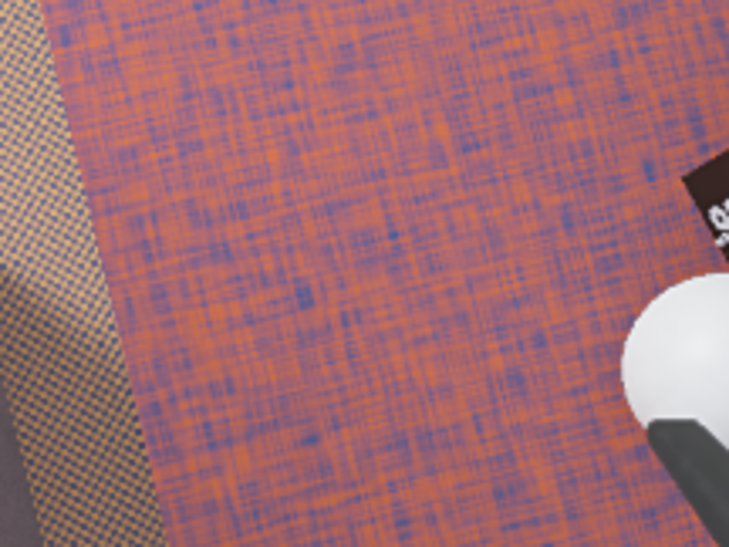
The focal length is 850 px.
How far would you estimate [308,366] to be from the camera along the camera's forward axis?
19.1 cm

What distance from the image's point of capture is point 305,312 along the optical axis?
0.632 feet

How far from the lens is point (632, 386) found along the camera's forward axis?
177 millimetres

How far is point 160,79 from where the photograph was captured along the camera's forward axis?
199mm

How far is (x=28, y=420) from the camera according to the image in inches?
41.74
